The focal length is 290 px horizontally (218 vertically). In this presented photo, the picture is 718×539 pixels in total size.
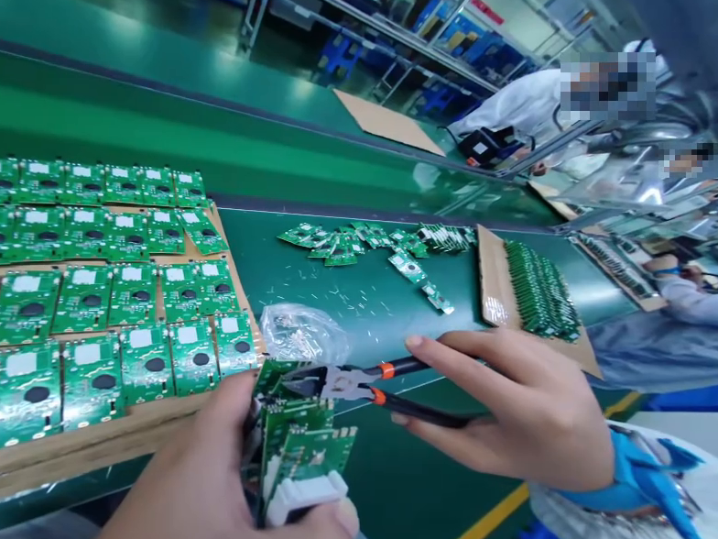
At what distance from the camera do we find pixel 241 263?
33.7 cm

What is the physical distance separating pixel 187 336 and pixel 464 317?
476 millimetres

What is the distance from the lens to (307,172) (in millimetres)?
796

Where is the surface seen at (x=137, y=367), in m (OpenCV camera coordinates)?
(-0.152, 0.091, 0.166)

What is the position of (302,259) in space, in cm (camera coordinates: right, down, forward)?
(-8.0, -1.9, 39.9)

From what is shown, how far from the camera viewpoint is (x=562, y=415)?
15.5 centimetres

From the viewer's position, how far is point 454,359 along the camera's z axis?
0.166 meters

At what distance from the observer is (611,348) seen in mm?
1968

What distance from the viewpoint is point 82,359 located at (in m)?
0.150

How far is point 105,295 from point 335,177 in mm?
836

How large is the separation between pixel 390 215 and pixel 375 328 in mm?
332

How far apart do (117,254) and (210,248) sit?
81mm

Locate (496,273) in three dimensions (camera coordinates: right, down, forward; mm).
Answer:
(277, 14, 705)

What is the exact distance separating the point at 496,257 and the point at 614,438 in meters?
0.608

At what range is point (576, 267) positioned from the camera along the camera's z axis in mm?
1298

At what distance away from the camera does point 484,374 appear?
163mm

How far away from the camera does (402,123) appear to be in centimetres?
104.6
